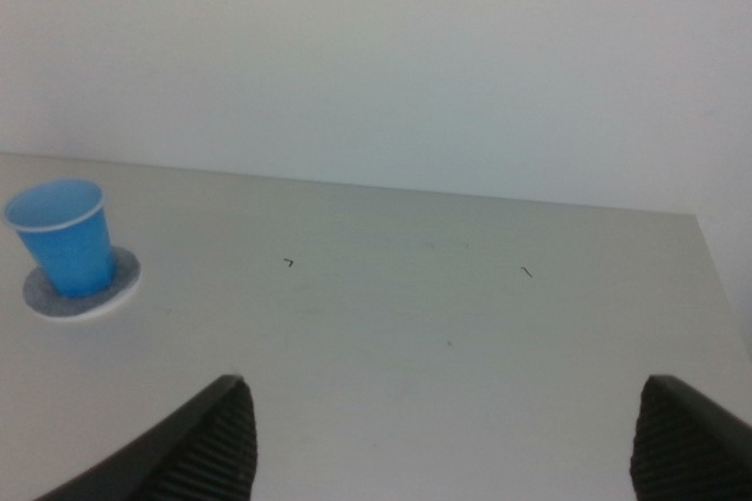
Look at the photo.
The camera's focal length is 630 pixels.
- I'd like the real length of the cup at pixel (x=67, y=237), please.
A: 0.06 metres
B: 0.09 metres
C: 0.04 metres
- B: 0.09 metres
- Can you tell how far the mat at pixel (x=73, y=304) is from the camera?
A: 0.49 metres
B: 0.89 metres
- A: 0.49 metres
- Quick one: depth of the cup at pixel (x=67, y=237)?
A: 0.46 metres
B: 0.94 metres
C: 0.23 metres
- A: 0.46 metres
